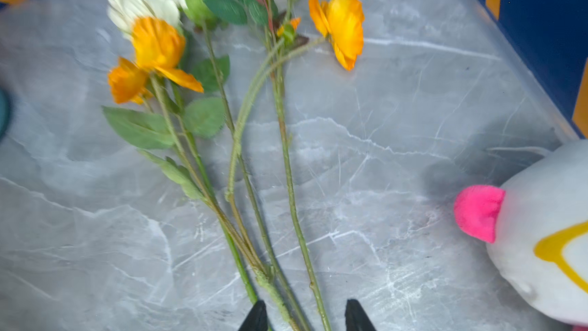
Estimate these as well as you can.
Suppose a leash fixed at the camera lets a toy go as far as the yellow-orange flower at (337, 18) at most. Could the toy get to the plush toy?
Yes.
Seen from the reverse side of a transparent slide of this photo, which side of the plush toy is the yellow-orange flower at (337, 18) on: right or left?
Right.
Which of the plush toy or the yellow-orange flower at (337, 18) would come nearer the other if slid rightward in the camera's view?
The yellow-orange flower.
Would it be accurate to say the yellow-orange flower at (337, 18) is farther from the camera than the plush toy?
Yes.
